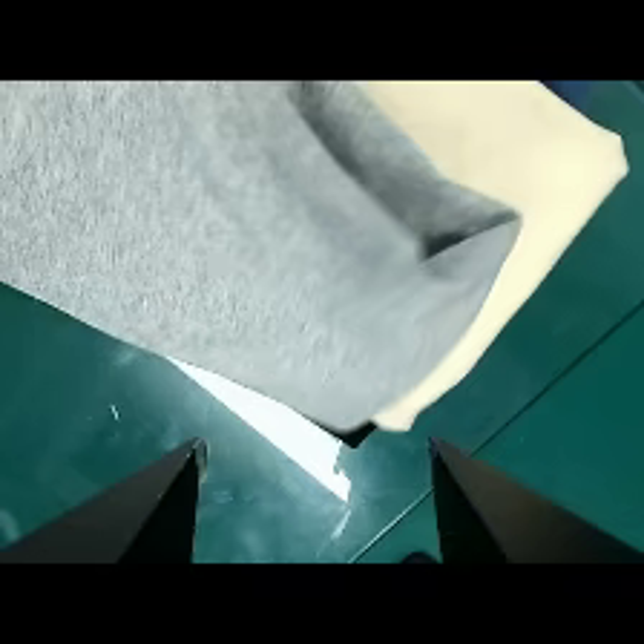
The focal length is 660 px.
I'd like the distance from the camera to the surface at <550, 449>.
0.355 m
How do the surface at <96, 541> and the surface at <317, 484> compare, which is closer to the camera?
the surface at <96, 541>
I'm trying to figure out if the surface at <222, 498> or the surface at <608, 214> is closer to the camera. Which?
the surface at <608, 214>
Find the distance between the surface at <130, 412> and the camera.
0.382 m
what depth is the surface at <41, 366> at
0.382 m
